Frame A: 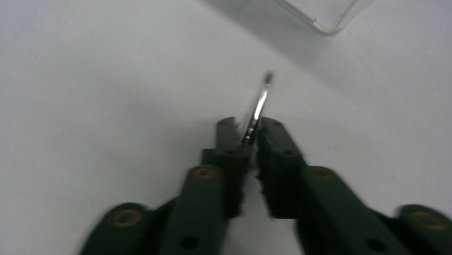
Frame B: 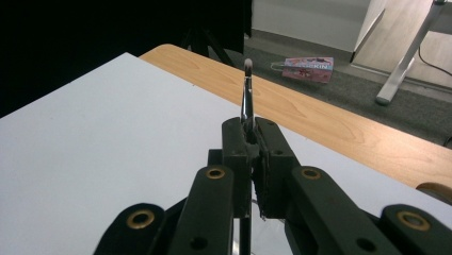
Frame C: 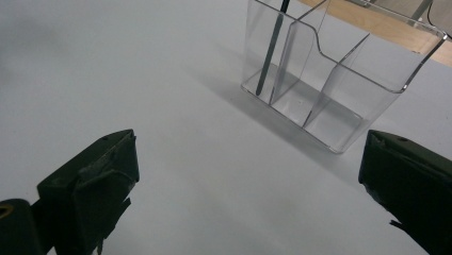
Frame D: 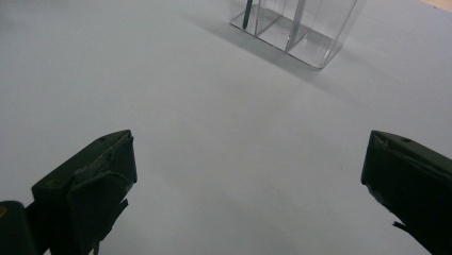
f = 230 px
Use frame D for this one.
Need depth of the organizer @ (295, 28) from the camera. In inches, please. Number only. 9
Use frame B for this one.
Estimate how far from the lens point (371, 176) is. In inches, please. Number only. 10
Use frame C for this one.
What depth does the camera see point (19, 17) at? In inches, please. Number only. 13
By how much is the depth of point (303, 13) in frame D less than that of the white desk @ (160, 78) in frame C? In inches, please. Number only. 2
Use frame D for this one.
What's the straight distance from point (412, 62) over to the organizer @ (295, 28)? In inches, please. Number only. 6
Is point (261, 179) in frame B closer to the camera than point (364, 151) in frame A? yep
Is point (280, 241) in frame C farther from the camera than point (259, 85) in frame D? nope
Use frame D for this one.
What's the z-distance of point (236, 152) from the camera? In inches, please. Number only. 8
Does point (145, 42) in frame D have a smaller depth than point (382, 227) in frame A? nope
